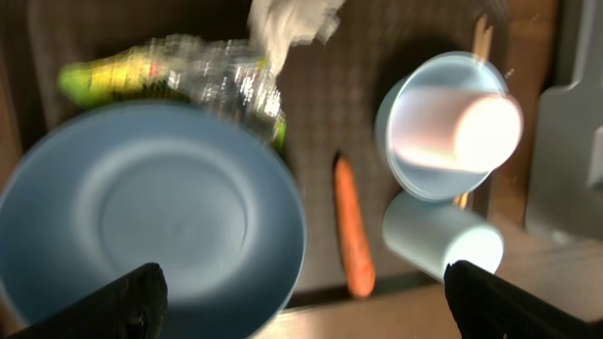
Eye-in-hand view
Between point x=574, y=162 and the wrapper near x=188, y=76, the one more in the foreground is the wrapper near x=188, y=76.
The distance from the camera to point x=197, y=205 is ten inches.
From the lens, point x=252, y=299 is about ten inches away.
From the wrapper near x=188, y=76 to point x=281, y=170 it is four inches.
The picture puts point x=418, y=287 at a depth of thirteen inches.
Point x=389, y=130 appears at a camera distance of ten inches.
